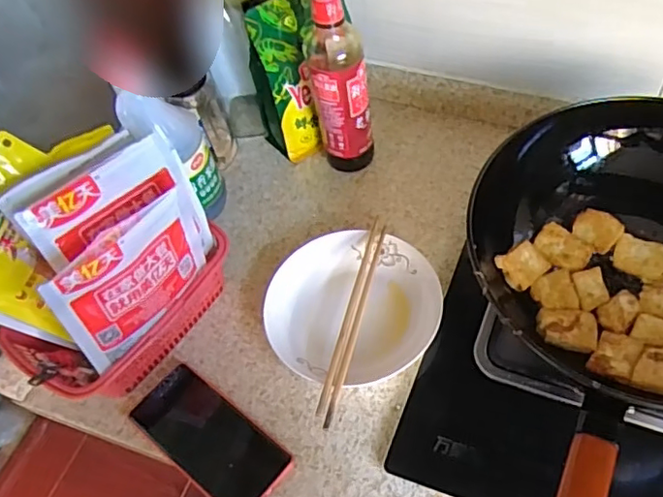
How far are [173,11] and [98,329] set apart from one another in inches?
15.07

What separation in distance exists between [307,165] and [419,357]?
301 mm

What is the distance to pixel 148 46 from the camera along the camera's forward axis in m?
0.680

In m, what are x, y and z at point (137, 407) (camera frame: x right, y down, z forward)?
(-0.193, 0.161, 0.595)

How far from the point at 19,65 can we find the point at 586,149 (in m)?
0.520

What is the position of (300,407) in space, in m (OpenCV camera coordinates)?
(-0.030, 0.160, 0.574)

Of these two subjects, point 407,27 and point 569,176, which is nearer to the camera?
point 569,176

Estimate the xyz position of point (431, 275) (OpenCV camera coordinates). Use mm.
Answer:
(108, 30, 611)

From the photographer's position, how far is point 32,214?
1.588ft

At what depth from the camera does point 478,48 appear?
2.329 feet

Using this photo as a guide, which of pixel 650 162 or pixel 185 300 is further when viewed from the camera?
pixel 185 300

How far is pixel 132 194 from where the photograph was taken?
53.6 cm

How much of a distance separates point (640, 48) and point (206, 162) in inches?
19.80

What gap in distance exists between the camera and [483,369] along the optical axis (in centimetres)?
55.5

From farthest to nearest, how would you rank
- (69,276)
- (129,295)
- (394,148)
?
(394,148) > (129,295) > (69,276)

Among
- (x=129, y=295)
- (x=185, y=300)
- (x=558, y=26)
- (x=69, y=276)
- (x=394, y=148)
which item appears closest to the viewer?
(x=69, y=276)

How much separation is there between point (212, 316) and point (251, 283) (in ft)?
0.180

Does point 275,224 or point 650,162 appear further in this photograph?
point 275,224

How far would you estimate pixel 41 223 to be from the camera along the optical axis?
0.489 m

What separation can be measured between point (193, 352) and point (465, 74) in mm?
467

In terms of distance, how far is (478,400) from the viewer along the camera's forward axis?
2.170 feet

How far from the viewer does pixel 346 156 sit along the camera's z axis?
0.706 meters

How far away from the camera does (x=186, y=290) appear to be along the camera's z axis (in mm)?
584
